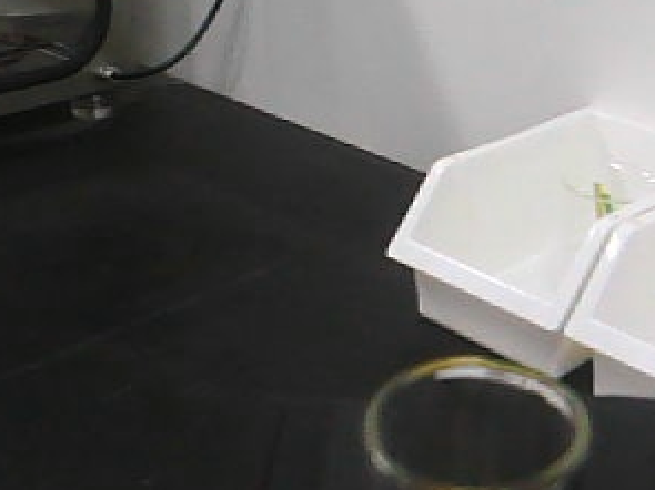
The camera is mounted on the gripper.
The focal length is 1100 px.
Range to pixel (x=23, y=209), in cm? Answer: approximately 102.1 cm
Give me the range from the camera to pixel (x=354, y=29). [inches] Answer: approximately 43.4 in
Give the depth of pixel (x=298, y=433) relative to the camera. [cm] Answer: approximately 11.5 cm
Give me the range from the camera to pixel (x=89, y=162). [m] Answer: approximately 1.122 m
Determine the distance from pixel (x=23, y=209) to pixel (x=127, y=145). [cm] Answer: approximately 17.3 cm
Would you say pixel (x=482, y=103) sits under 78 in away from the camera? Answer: yes
